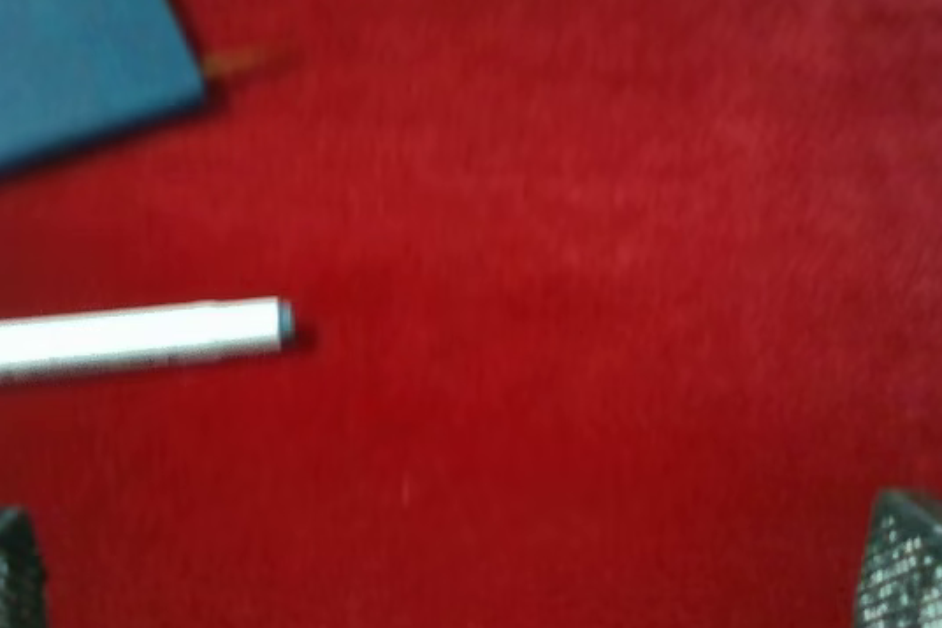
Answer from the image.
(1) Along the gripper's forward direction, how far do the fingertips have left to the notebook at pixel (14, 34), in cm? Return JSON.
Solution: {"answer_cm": 39.9}
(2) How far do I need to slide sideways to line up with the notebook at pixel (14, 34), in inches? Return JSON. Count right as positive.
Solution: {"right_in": -7.2}
